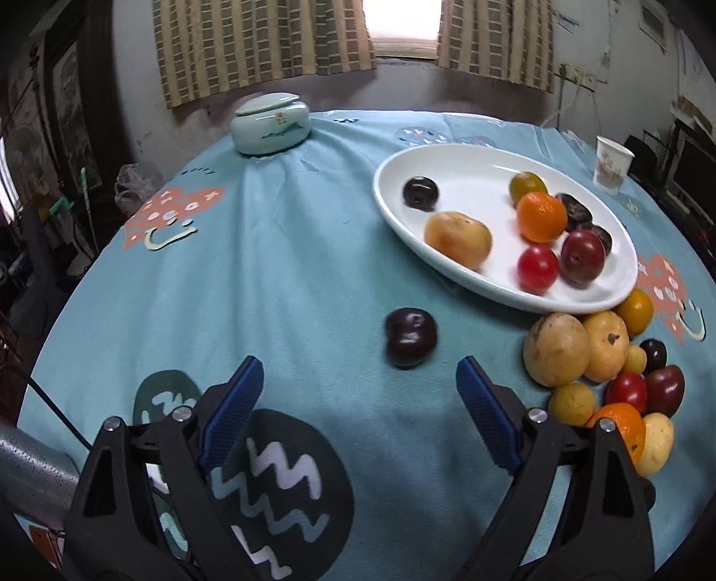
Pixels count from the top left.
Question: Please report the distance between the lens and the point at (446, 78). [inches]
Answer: Along the camera's viewing axis, the point at (446, 78) is 30.6 in out.

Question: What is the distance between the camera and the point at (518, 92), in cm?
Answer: The estimated depth of the point at (518, 92) from the camera is 74.8 cm.

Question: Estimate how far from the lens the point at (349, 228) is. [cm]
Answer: The camera is separated from the point at (349, 228) by 22.9 cm.

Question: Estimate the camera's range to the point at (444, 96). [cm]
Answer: The camera sees the point at (444, 96) at a depth of 83.4 cm.

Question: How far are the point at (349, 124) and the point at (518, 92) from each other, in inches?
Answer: Taking depth into account, the point at (349, 124) and the point at (518, 92) are 34.0 in apart.

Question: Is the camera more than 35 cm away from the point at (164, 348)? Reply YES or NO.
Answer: NO

